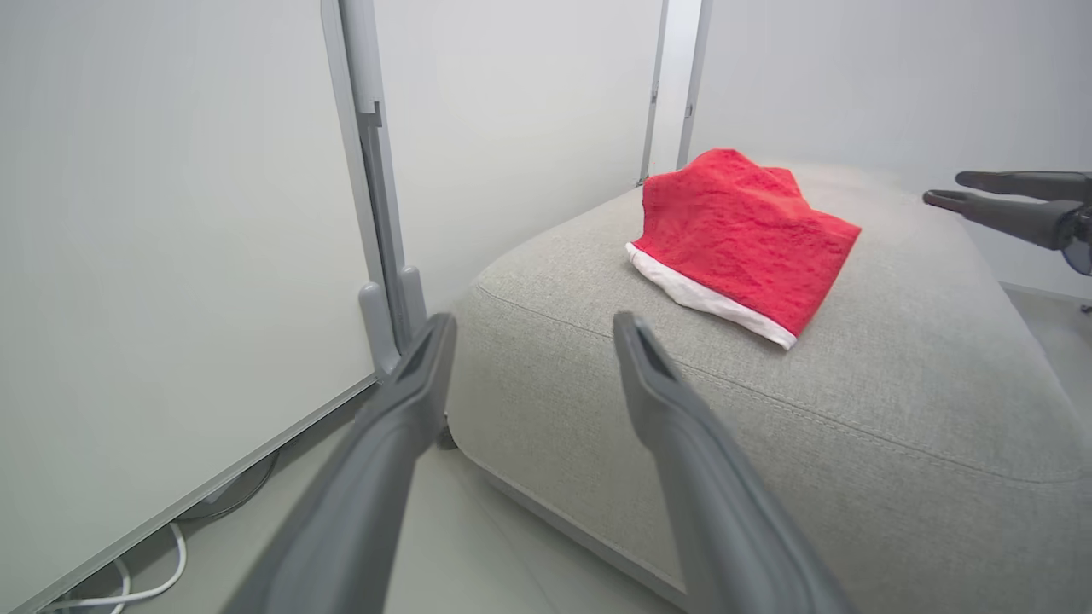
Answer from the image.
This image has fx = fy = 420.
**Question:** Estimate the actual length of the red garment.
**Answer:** 179 mm

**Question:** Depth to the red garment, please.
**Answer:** 343 mm

